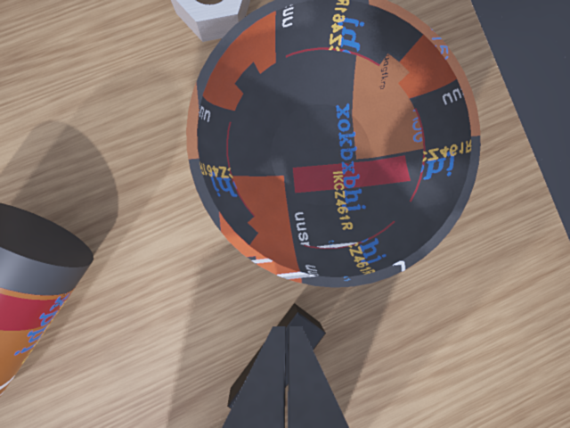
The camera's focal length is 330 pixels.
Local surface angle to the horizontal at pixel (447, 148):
60 degrees
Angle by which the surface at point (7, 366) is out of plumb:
14 degrees
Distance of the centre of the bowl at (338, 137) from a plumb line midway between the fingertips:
9 centimeters
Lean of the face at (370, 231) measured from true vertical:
46 degrees
